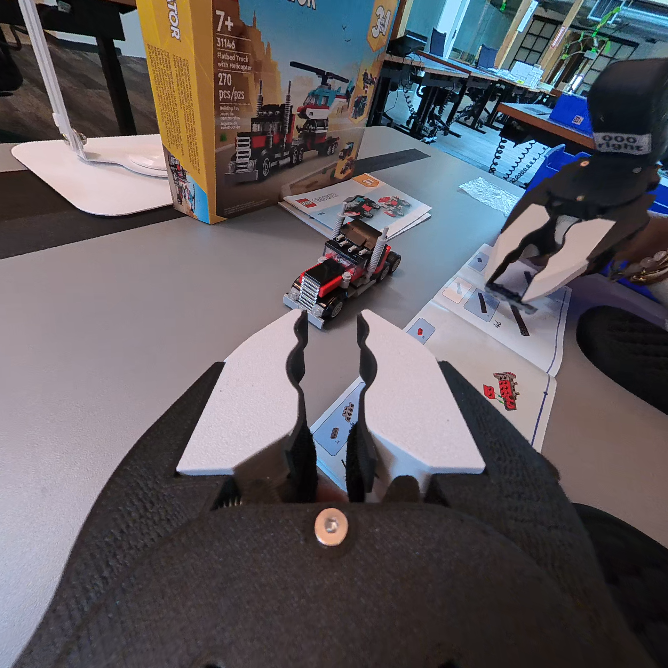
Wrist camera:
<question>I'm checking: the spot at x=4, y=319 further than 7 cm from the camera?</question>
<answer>yep</answer>
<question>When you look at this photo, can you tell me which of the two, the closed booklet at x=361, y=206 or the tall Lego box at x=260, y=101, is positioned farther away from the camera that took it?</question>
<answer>the closed booklet</answer>
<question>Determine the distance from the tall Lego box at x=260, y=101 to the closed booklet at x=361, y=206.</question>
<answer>17.8 cm</answer>
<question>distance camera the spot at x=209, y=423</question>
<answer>7.2 cm</answer>
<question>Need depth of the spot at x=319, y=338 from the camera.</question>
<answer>21.6 cm</answer>
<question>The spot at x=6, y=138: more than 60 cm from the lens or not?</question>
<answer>yep</answer>
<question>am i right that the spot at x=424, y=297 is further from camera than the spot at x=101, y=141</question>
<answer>nope</answer>
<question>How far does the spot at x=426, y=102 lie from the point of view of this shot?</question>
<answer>334.4 cm</answer>
